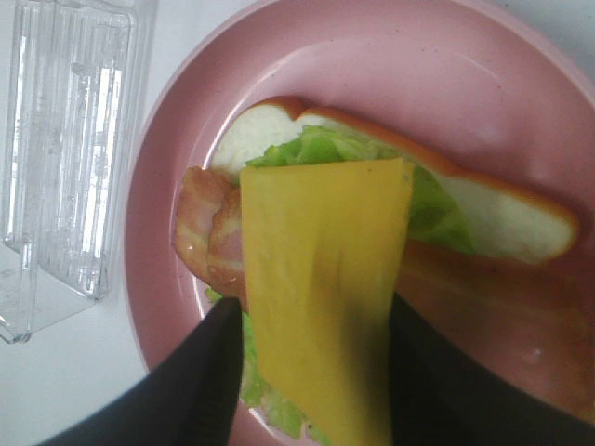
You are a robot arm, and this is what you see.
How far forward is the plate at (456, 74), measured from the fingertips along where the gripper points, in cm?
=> 5.4 centimeters
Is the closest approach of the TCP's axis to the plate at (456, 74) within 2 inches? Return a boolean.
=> False
